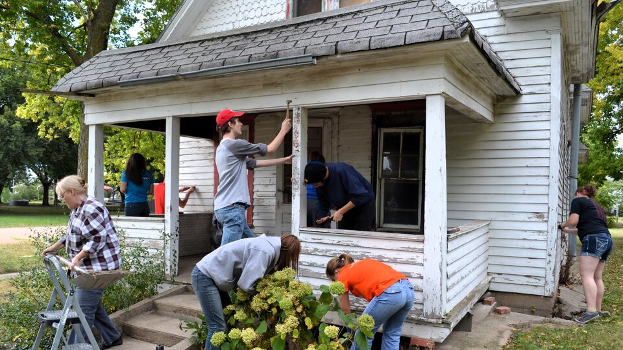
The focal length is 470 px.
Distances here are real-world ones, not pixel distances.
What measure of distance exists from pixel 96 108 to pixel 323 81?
4078 mm

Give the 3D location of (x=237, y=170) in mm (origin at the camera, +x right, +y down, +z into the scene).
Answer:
(-759, -43, 4805)

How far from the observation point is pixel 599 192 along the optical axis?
106 feet

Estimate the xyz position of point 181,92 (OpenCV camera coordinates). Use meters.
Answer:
(-1.83, -1.16, 6.54)

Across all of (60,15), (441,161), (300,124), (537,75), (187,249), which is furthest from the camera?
(60,15)

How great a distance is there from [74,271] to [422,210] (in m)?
5.10

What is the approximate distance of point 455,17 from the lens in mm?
4434

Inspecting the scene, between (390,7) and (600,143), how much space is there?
17108mm

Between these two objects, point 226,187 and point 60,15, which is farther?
point 60,15

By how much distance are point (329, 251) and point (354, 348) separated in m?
1.43

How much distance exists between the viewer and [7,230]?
62.6 feet

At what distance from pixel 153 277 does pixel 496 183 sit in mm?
5041

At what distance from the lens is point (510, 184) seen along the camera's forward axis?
6797mm

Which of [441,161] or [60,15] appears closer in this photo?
[441,161]

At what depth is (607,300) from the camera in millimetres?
7781

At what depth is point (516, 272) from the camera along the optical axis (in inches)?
268

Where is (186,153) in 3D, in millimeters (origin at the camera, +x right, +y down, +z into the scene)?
(-2655, -462, 9906)

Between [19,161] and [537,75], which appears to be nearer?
[537,75]

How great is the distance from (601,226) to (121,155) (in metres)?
17.8

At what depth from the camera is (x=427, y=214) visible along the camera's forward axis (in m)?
4.69

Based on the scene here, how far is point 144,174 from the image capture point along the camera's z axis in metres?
7.05

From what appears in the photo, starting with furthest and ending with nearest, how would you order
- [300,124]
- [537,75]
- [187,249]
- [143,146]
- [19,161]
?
[19,161]
[143,146]
[187,249]
[537,75]
[300,124]

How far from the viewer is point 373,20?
5102 mm
